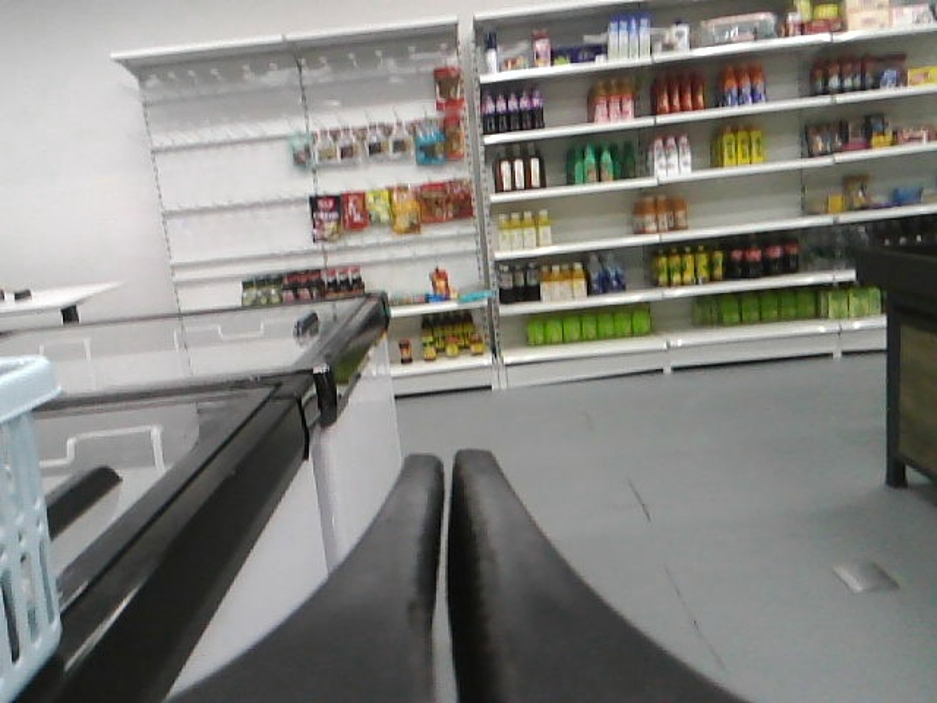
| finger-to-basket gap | 344 millimetres |
